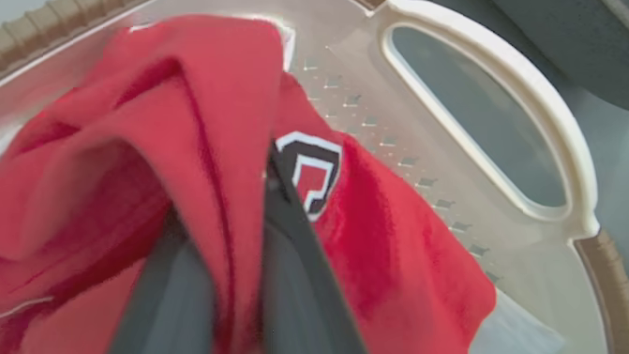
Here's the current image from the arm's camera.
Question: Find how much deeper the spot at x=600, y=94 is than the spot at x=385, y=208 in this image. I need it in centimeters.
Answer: Just about 23 centimetres.

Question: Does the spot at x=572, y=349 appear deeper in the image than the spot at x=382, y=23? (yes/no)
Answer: yes

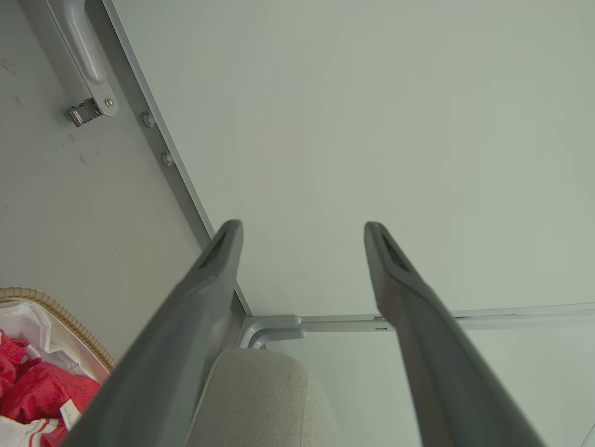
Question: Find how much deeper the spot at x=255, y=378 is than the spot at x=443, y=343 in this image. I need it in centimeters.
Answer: Just about 58 centimetres.

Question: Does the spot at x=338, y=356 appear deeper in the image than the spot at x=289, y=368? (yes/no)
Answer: yes

